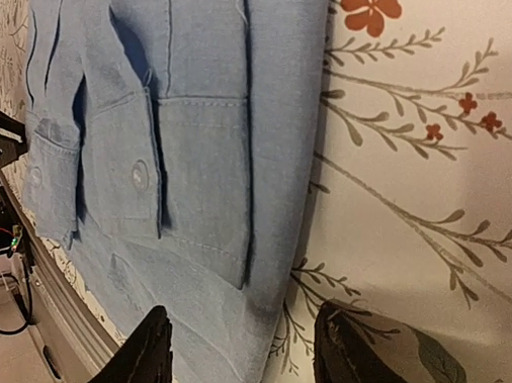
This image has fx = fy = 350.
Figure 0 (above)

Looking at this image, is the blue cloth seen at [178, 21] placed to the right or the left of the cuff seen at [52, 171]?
right
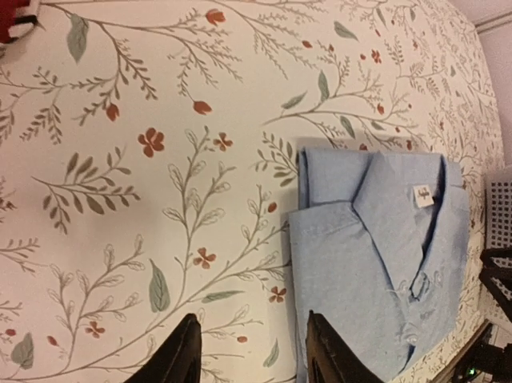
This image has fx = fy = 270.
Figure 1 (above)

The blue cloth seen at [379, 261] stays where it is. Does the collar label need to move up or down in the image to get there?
down
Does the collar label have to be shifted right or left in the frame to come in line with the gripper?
left
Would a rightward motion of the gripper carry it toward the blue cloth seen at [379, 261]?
yes
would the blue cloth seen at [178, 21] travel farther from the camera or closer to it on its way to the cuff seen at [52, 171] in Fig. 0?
farther
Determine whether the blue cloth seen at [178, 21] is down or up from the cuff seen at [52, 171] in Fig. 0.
up
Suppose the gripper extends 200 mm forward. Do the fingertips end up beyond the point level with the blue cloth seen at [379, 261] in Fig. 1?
yes
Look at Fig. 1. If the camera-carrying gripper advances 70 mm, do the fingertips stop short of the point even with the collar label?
yes
